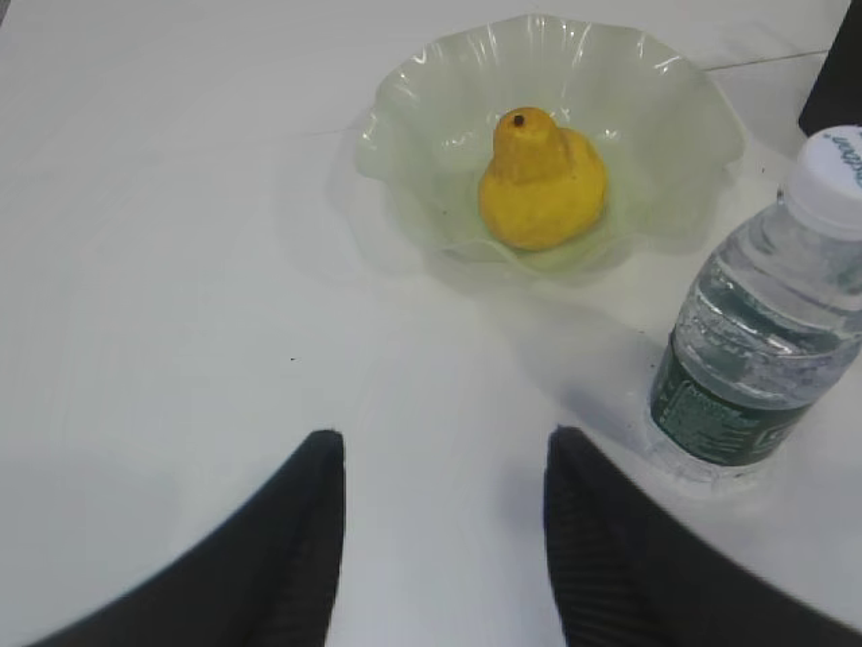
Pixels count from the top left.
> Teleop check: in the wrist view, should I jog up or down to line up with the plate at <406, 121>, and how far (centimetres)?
2.7 centimeters up.
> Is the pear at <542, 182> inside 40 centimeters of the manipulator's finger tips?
Yes.
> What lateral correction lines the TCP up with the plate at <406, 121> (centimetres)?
2.2 centimeters left.
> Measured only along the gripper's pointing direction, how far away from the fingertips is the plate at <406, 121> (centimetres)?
34.4 centimeters.
